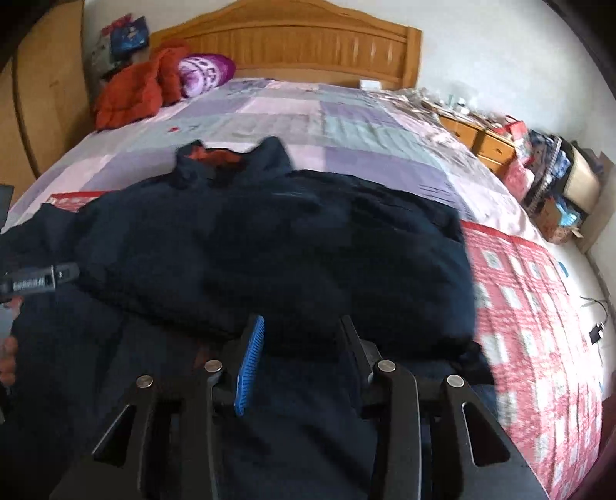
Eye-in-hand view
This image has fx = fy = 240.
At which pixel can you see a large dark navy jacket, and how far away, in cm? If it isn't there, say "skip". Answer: column 269, row 238, 20.8 centimetres
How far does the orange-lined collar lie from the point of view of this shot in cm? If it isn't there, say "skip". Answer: 36.2 centimetres.
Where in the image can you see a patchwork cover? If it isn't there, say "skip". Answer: column 346, row 127
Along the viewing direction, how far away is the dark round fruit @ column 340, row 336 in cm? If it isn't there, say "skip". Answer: skip
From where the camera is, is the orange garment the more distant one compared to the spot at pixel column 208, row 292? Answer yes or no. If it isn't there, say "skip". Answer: Yes
